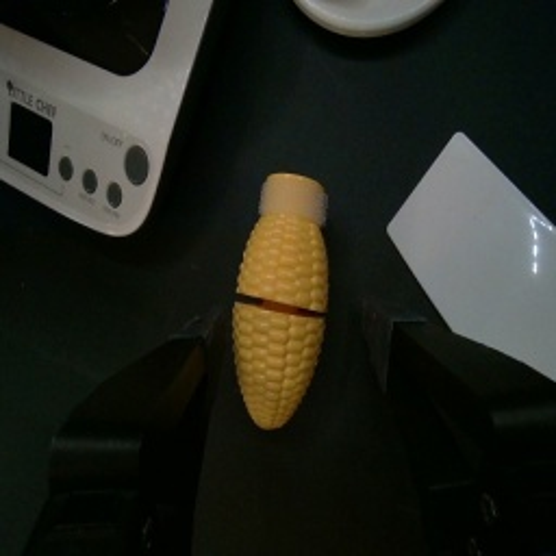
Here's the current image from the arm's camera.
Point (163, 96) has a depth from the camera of 0.15 m.
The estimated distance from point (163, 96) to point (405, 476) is 0.16 m.
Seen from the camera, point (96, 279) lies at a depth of 0.19 m.
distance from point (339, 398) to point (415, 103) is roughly 0.11 m
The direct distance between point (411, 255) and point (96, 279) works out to 0.17 m.
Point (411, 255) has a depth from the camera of 0.15 m.
